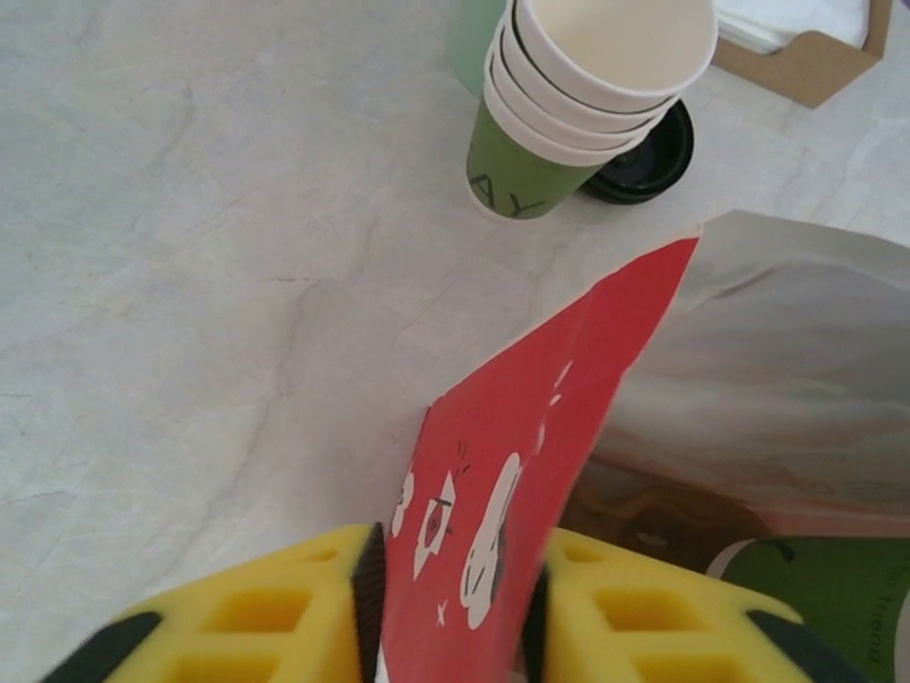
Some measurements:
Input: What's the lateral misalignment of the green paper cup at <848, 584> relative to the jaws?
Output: Right by 123 mm
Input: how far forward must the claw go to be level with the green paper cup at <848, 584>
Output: About 52 mm
